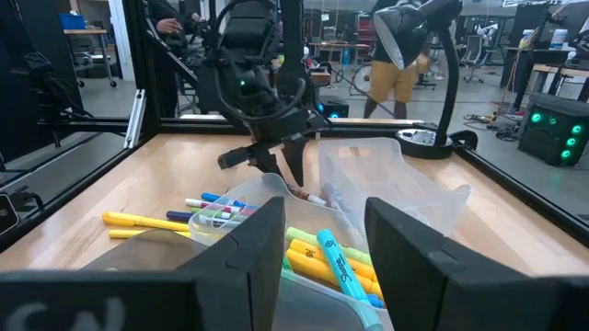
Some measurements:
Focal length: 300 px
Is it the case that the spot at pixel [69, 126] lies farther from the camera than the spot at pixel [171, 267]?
yep
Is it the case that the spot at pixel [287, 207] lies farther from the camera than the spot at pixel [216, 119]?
nope
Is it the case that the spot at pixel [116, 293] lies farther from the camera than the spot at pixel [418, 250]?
nope
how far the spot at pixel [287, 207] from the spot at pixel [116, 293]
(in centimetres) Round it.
around 42 cm
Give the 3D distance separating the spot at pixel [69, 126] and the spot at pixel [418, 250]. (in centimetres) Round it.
around 90 cm
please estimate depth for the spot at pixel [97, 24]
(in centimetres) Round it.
around 385 cm
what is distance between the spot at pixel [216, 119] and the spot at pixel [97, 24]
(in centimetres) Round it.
around 422 cm
